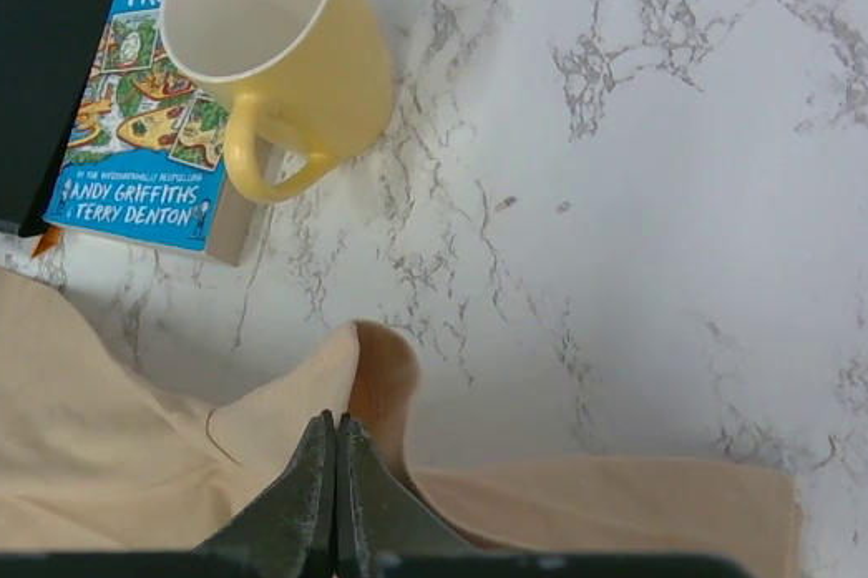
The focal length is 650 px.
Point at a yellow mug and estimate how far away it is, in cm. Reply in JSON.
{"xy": [271, 27], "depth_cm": 30.5}
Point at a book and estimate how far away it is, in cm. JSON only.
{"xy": [141, 175], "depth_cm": 36.1}
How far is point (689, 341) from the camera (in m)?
0.267
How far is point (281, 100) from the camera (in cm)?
26.1
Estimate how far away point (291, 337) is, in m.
0.337
